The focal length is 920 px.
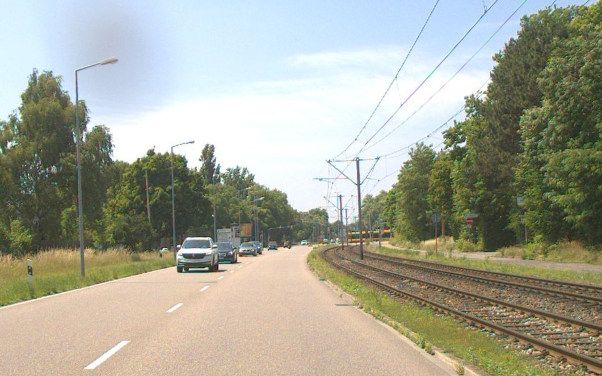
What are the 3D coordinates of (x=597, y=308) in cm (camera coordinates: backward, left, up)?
(-1855, -598, -231)

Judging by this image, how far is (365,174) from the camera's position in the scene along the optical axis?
229ft

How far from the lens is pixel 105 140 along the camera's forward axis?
72976 mm

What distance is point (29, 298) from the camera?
25.3m

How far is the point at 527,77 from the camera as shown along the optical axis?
2395 inches

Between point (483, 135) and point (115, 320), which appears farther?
point (483, 135)

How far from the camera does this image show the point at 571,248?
50812 millimetres

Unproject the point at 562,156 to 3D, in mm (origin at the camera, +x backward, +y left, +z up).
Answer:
(-47934, -13512, 1557)

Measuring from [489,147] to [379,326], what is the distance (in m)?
52.6

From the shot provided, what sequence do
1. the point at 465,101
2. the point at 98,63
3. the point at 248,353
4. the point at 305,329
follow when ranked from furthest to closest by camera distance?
the point at 465,101 > the point at 98,63 > the point at 305,329 > the point at 248,353

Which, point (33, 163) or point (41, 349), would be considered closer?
point (41, 349)

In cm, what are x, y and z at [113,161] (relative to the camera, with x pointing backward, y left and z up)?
(-7210, 1482, 196)

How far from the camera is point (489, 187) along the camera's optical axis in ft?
235

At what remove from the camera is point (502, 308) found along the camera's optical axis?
63.8 feet

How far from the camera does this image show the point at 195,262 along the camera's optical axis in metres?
47.6

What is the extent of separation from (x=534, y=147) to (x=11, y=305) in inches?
1506

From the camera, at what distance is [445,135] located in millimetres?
74215

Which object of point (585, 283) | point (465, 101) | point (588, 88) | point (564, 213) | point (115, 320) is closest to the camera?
point (115, 320)

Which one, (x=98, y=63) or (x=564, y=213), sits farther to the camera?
(x=564, y=213)

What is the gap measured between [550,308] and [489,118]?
4357cm

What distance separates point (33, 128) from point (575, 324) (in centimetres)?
6208

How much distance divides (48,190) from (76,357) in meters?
59.0

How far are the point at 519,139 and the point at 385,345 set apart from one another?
5094cm
